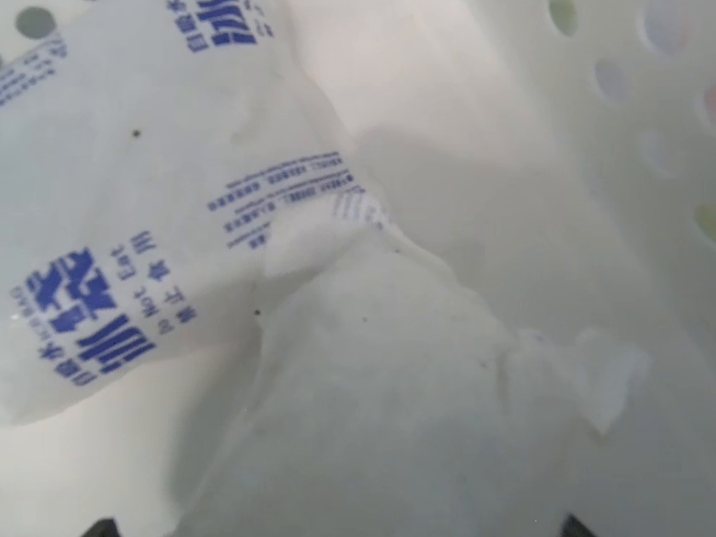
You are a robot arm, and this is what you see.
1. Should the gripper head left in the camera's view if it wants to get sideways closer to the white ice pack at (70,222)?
yes
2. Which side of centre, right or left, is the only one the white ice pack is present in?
left
